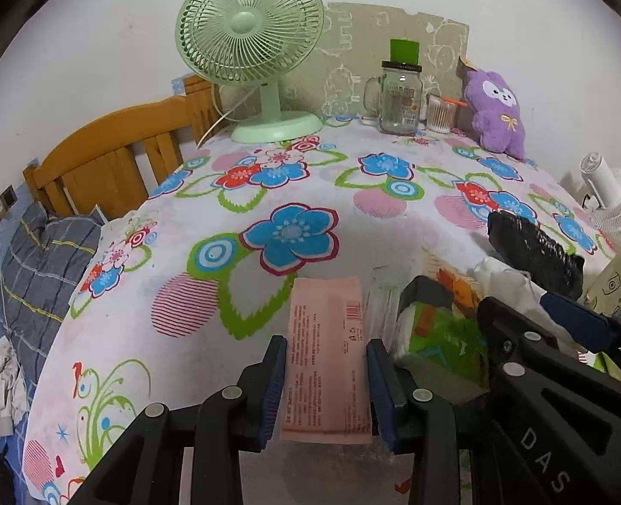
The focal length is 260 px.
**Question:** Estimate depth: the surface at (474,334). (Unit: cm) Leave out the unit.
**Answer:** 9.4

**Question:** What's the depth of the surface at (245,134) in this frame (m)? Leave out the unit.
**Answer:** 0.424

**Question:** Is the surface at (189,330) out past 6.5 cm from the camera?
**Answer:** yes

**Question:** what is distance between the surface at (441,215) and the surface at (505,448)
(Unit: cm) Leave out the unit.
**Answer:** 23.1

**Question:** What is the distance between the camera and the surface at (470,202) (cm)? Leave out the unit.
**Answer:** 25.4

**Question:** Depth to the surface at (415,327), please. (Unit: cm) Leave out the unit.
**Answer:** 9.5

